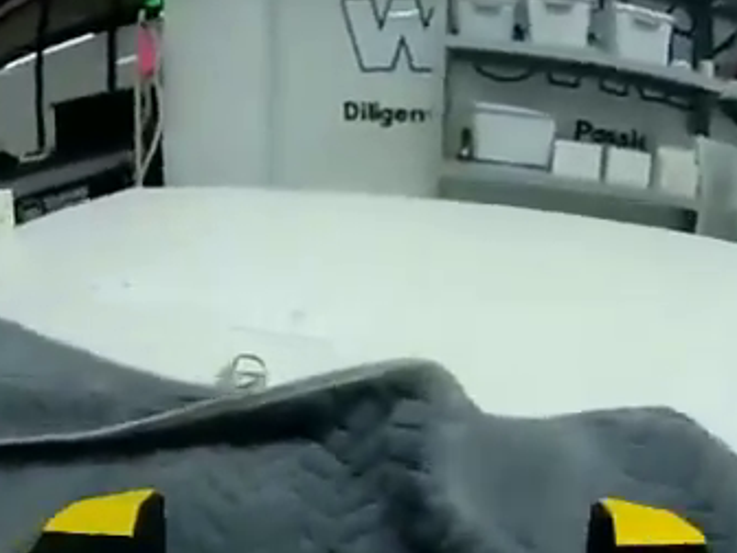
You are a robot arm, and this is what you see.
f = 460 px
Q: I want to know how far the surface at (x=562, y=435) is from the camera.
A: Roughly 0.23 m
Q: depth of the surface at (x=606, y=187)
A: Roughly 1.91 m
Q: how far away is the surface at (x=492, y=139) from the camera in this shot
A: Roughly 2.06 m
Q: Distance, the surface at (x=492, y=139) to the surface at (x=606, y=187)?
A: Roughly 0.58 m
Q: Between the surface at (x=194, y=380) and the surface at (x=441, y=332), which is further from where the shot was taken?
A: The surface at (x=441, y=332)
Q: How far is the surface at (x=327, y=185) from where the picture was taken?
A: Roughly 2.69 m
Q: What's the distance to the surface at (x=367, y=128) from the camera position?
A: Roughly 2.54 m
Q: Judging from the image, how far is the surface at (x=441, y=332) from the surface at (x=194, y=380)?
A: Roughly 0.20 m
